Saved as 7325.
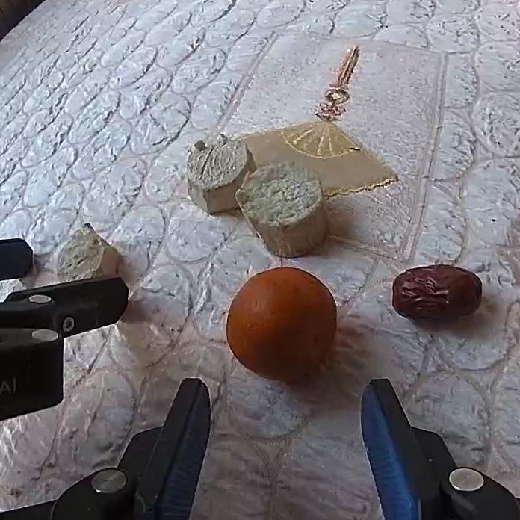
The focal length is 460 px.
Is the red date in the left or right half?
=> Right
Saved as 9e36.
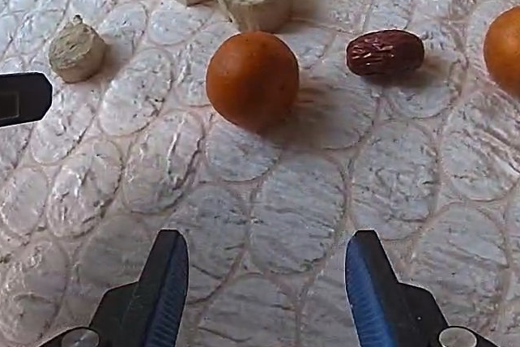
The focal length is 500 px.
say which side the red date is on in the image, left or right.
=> Right
